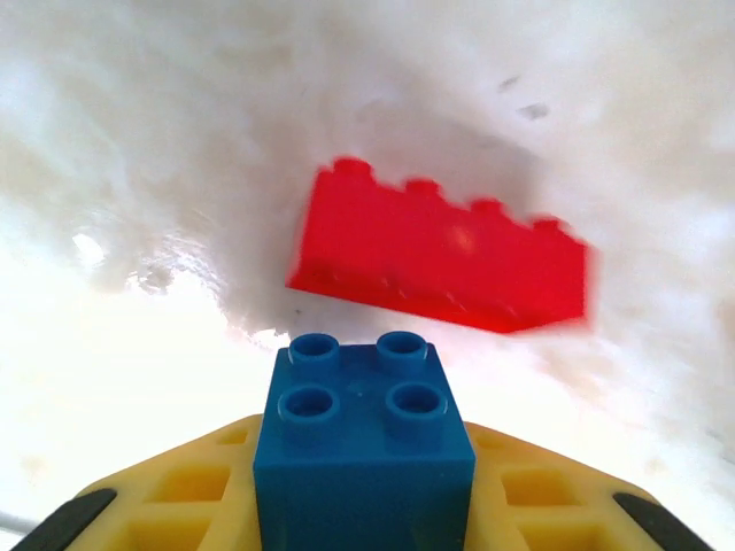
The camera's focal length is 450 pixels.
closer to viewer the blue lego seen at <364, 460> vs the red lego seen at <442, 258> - The blue lego.
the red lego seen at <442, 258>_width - 2.7 centimetres.
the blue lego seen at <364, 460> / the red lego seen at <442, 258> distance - 4.5 centimetres.
